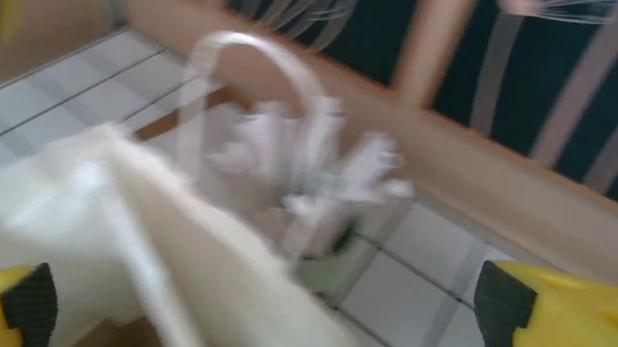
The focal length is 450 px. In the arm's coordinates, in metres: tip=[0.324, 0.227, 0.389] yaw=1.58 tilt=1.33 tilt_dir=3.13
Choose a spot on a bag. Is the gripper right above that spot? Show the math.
Bag: pixel (100, 208)
Going straight down, the gripper lands: below the image
Error right in the image ≈ -0.089 m
Error up in the image ≈ 0.131 m
Image right, in the arm's axes = (cos(yaw), sin(yaw)) = (cos(1.58), sin(1.58)) = (-0.009, 1.000)
Image up, in the arm's axes = (-sin(yaw), cos(yaw)) = (-1.000, -0.009)
Move = error right × image right + error up × image up = -0.089 × (-0.009, 1.000) + 0.131 × (-1.000, -0.009) = (-0.130, -0.090) m
Goal = tip + move = (0.324, 0.227) + (-0.130, -0.090) = (0.194, 0.137) m
Length of the move = √((-0.130)² + (-0.090)²) = 0.158 m
Lined up (within 0.02 m)? 0.158 ≥ 0.02, so no
